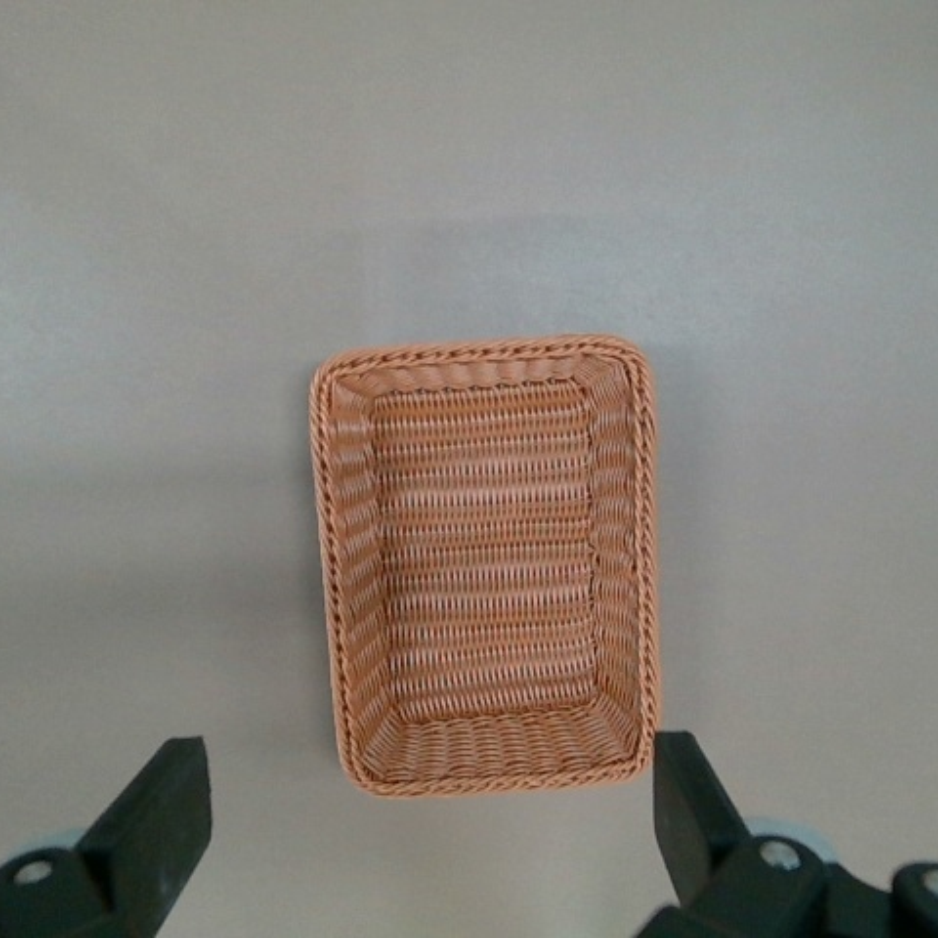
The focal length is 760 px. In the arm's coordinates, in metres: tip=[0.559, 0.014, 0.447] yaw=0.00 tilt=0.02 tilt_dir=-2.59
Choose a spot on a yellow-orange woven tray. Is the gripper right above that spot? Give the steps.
Yellow-orange woven tray: at (483, 468)
Going straight down, the gripper lands at: (471, 477)
Offset right in the picture ≈ 0.010 m
Offset up in the picture ≈ 0.007 m
Picture right, in the arm's axes = (cos(yaw), sin(yaw)) = (cos(0.00), sin(0.00)) = (1.000, 0.000)
Picture up, in the arm's axes = (-sin(yaw), cos(yaw)) = (0.000, 1.000)
Move = offset right · picture right + offset up · picture up = 0.010 · (1.000, 0.000) + 0.007 · (0.000, 1.000) = (0.010, 0.007) m
New position = tip + move = (0.559, 0.014) + (0.010, 0.007) = (0.569, 0.021) m
Distance to move = √(0.010² + 0.007²) = 0.012 m
Lined up (within 0.02 m)? 0.012 < 0.02, so yes
